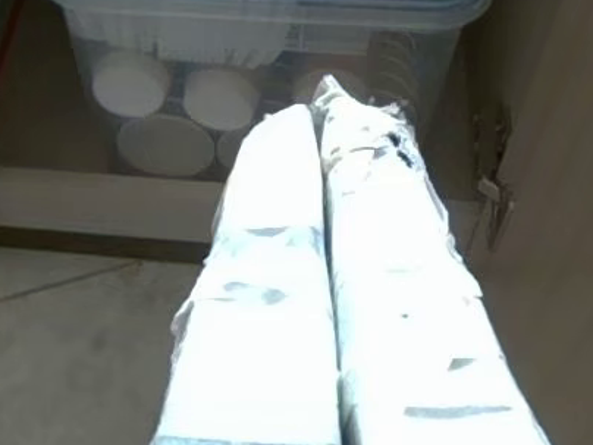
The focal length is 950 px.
So how far away from us is pixel (489, 49) in this picture, in cm? No need to be exact. Digits only.

71

Give me the direct distance from pixel (304, 63) to pixel (488, 248). [cm] No need to be exact. Digits only.

19

Work out how far pixel (533, 332) is from the camera's viewpoint. [cm] No need to be exact. Digits only.

59

camera-to-pixel (488, 248) minus camera-to-pixel (580, 2), in cm? No need to be exact. Digits only.

18

